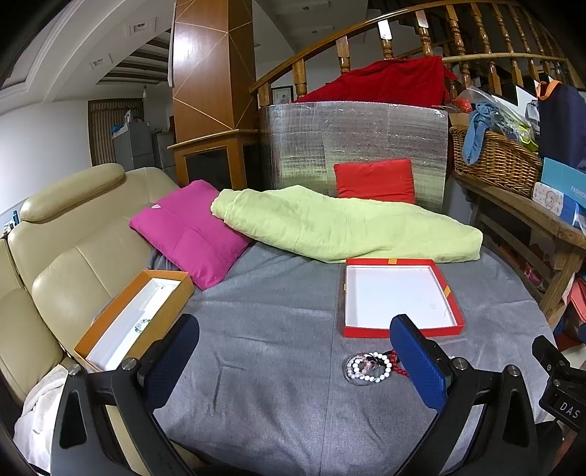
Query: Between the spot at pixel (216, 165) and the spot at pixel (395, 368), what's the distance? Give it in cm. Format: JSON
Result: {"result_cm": 113.6}
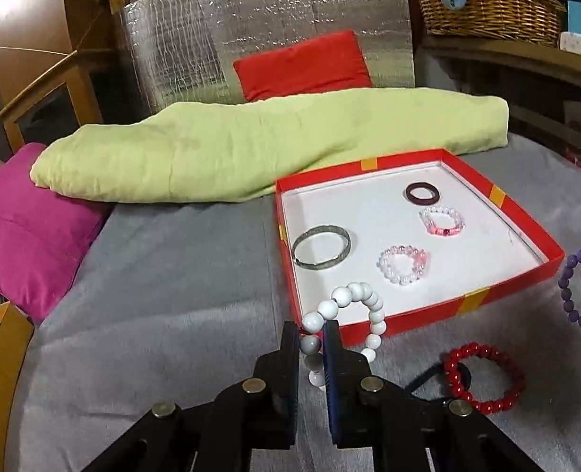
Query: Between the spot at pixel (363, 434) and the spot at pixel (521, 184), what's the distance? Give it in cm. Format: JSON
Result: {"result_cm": 47.2}
